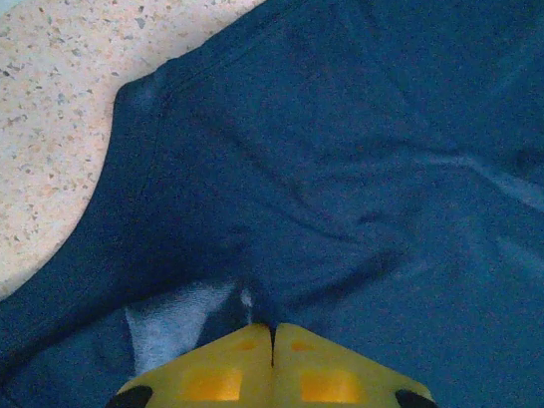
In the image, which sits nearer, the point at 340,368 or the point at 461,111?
the point at 340,368

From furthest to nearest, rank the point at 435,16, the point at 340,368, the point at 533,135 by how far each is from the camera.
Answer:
the point at 533,135
the point at 435,16
the point at 340,368

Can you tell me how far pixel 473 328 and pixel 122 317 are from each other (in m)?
0.232

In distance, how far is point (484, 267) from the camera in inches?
10.54

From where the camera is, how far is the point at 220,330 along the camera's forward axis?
0.218m

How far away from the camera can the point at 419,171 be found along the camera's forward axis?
0.814 feet

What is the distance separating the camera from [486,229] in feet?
0.871

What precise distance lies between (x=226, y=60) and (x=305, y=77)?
46 mm

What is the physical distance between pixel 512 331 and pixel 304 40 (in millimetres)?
251

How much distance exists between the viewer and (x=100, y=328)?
7.92 inches

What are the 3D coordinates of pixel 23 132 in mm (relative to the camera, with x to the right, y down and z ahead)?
(-122, -35, 188)

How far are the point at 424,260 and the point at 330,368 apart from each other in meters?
0.204

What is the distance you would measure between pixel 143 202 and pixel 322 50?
0.132 metres

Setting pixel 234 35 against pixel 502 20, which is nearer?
pixel 234 35

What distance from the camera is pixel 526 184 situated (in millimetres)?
270

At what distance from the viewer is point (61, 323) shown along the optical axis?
197 mm

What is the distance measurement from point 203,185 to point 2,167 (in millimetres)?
98

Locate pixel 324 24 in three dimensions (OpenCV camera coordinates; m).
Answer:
(0.030, -0.103, 0.222)

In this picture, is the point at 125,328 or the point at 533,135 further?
the point at 533,135

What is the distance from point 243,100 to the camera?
213 millimetres

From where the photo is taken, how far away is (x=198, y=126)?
0.681 feet

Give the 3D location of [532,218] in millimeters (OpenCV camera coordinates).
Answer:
(186, 11, 276)

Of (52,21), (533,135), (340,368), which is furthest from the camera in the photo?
(533,135)
